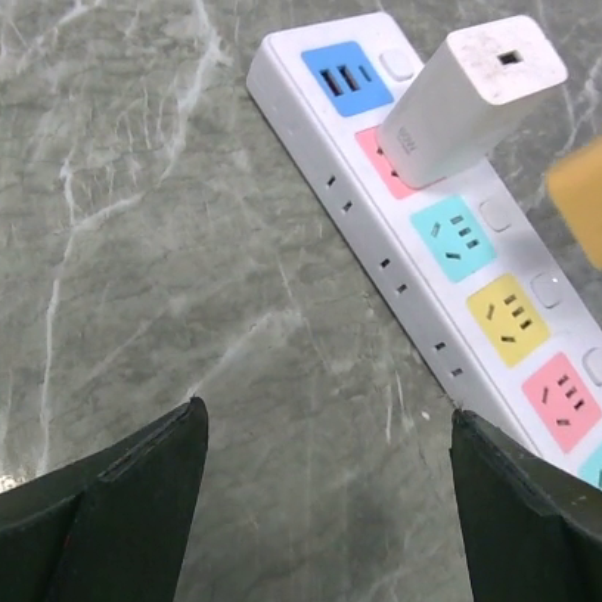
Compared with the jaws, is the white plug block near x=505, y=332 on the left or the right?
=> right
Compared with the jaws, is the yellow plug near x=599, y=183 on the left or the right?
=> right
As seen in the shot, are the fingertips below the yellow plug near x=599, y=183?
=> yes
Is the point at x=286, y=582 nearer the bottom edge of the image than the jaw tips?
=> yes
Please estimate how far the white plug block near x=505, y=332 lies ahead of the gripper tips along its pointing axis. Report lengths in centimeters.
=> 8.0 cm
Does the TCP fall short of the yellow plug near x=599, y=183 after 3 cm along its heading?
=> yes
